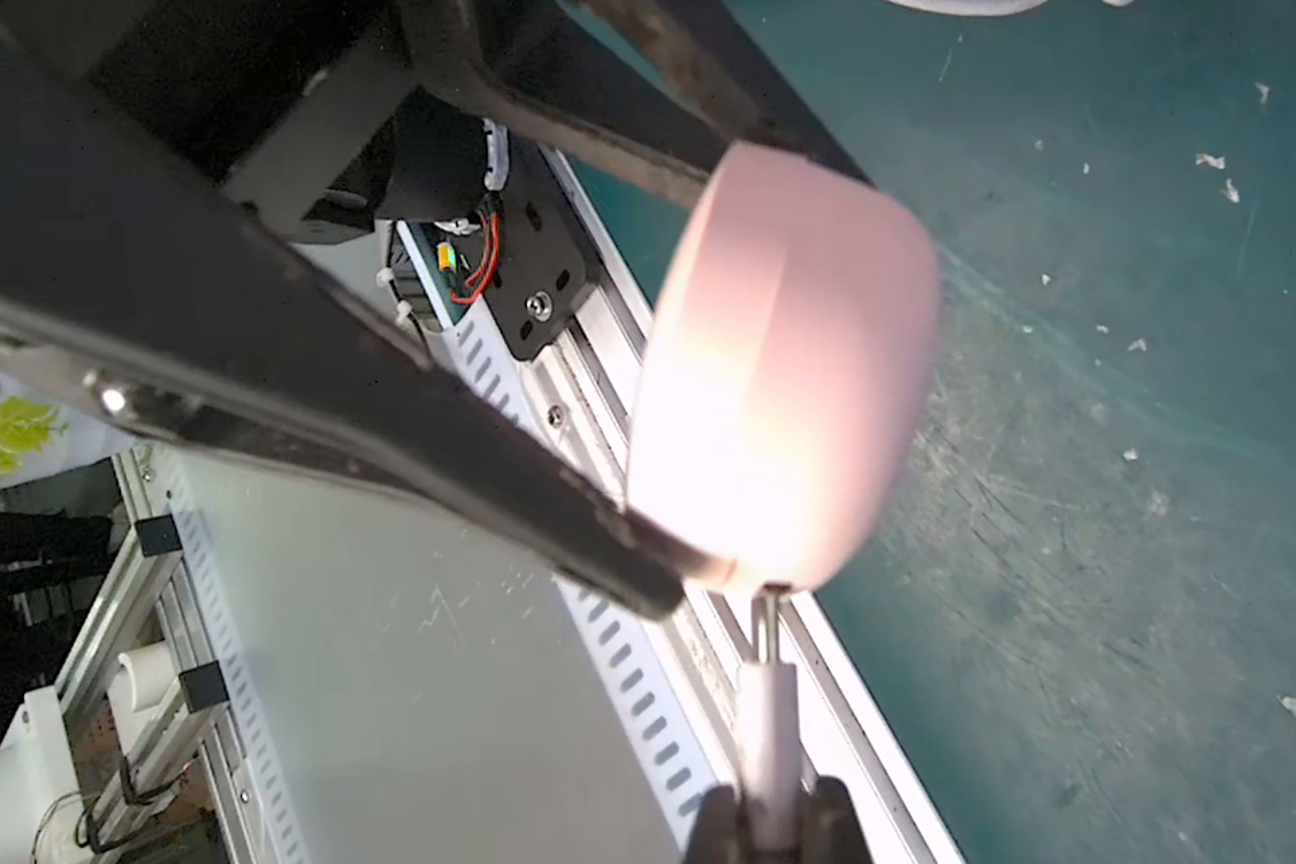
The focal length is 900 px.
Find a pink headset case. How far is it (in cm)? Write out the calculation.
Pixel: (784, 372)
Edges: (648, 341), (917, 419)
Apparent span = √((917 − 648)² + (419 − 341)²) = 280 px
Physical span ≈ 2.7 cm
Depth = focal length × physical span / apparent span = 900 × 2.7 / 280 = 8.7 cm
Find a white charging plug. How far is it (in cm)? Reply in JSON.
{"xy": [766, 735], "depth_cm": 9.1}
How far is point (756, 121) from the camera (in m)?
0.100
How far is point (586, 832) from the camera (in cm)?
43.8
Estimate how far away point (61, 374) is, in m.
0.093
